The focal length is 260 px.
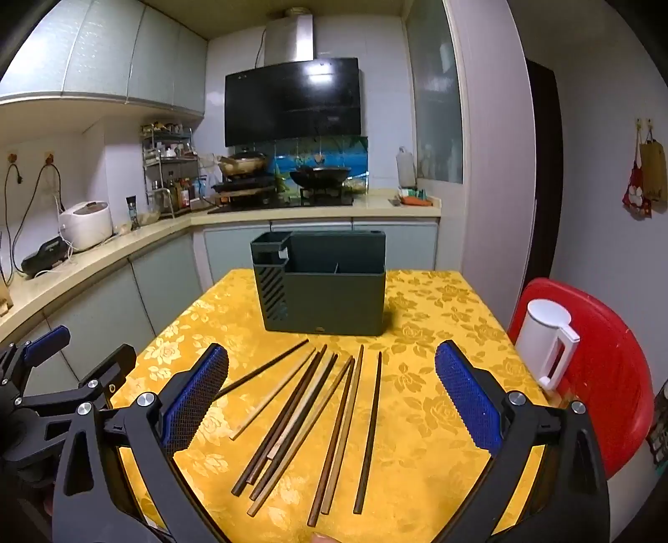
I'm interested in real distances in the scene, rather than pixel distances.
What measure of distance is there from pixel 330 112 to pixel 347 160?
33.4 centimetres

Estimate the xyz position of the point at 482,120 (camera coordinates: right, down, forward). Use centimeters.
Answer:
(50.6, -51.4, 63.6)

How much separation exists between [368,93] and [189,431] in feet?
5.716

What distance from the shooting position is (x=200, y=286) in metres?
1.267

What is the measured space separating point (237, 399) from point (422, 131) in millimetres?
1490

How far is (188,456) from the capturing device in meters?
0.203

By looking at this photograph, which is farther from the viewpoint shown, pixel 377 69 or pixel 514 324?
pixel 377 69

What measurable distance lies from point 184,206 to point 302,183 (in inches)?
29.97

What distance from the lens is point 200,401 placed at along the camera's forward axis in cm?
8.1

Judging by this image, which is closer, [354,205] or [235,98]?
[354,205]

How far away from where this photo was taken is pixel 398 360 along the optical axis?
14.25 inches

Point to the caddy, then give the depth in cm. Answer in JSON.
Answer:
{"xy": [322, 284], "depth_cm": 39.4}

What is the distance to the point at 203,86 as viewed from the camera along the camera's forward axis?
1293 mm

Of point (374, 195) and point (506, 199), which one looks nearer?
point (506, 199)

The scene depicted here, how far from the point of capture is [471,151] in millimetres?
686

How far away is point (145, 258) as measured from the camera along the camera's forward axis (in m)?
0.835

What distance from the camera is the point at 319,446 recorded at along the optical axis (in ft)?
0.768

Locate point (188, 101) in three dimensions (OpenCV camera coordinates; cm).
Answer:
(-92.2, -111.3, 118.8)

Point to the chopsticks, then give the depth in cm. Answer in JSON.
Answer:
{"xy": [310, 422], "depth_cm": 26.5}
